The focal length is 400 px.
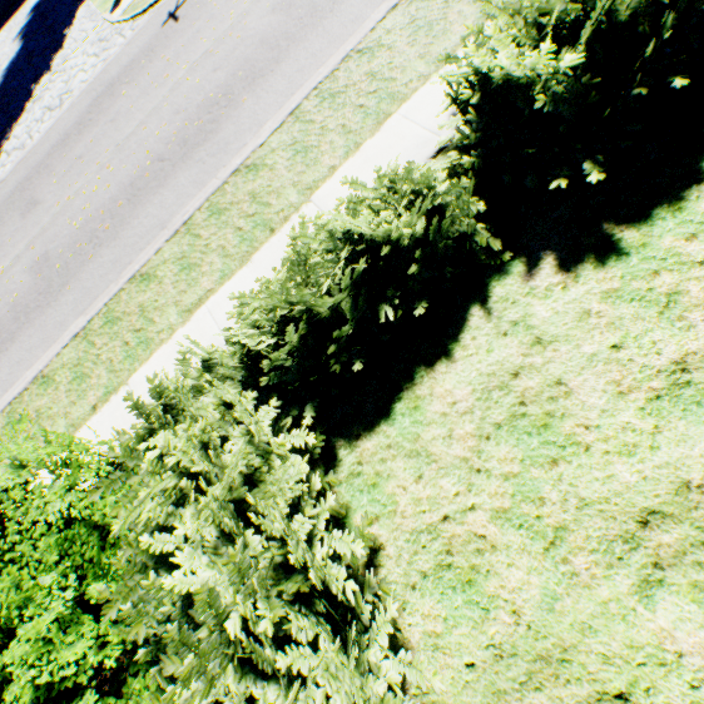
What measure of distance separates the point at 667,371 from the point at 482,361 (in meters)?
1.54

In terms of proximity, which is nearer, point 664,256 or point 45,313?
point 664,256

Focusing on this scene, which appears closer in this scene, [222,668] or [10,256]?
[222,668]

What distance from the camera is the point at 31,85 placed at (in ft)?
48.9

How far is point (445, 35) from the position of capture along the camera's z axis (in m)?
5.72

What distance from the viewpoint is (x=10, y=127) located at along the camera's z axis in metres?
14.3

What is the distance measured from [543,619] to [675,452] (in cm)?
170

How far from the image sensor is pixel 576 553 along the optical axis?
324 centimetres

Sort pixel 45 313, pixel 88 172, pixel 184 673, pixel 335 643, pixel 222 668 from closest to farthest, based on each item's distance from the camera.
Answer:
pixel 184 673 < pixel 222 668 < pixel 335 643 < pixel 45 313 < pixel 88 172

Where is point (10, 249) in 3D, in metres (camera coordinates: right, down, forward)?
(-8.75, -2.65, 10.56)

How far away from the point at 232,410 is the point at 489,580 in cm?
291

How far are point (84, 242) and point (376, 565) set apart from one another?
9.01 m

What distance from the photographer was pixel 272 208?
6.22 meters

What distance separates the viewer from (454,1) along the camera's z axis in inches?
231

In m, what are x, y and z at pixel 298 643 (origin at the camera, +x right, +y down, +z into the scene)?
(-0.43, 2.38, 3.39)

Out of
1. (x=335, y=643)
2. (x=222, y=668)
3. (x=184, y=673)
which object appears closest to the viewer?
(x=184, y=673)

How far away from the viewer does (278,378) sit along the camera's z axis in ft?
13.9

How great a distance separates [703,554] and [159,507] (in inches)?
174

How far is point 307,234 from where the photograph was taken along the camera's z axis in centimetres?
425

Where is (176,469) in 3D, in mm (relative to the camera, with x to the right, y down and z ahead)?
(-1704, 1130, 4007)

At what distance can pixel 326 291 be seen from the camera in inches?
168

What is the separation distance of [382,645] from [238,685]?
3.65 ft

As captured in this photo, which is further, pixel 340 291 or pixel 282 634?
pixel 340 291
